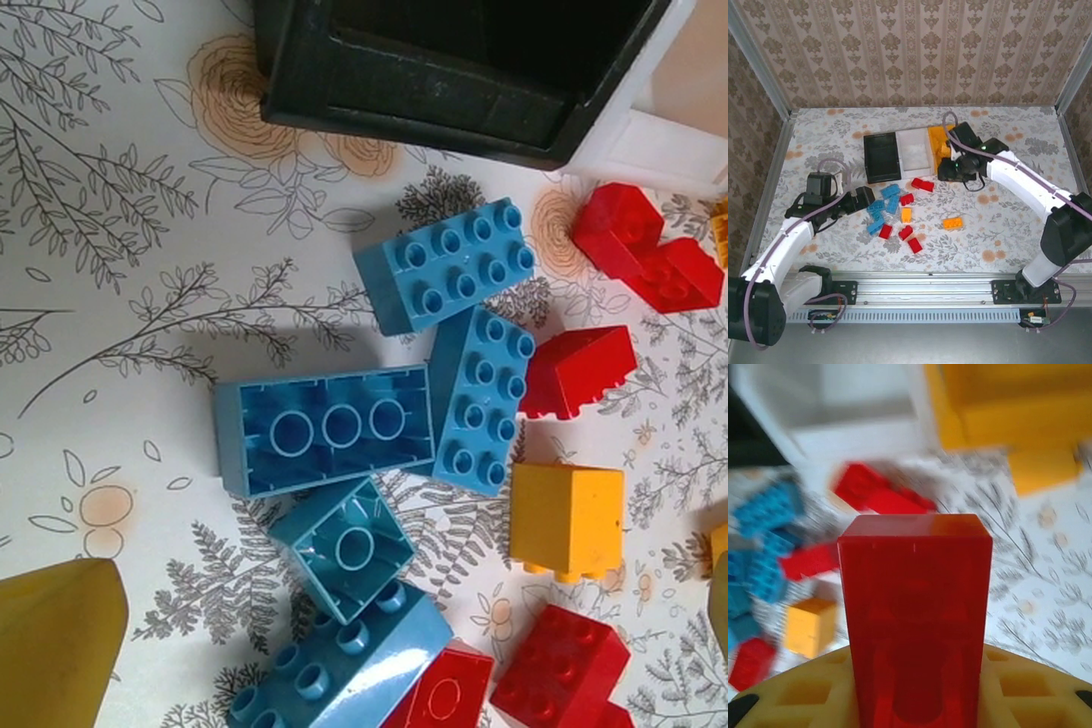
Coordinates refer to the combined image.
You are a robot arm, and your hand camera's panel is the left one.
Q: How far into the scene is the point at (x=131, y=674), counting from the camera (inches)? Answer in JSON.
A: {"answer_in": 6.5}
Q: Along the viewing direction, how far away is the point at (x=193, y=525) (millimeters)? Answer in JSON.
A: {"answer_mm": 175}
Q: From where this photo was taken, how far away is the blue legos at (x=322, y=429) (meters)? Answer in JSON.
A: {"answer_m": 0.172}
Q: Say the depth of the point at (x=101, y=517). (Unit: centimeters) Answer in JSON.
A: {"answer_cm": 16.3}
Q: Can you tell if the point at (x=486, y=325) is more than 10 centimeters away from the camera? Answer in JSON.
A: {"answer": true}
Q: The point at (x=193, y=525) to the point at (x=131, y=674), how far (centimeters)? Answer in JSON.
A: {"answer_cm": 4.2}
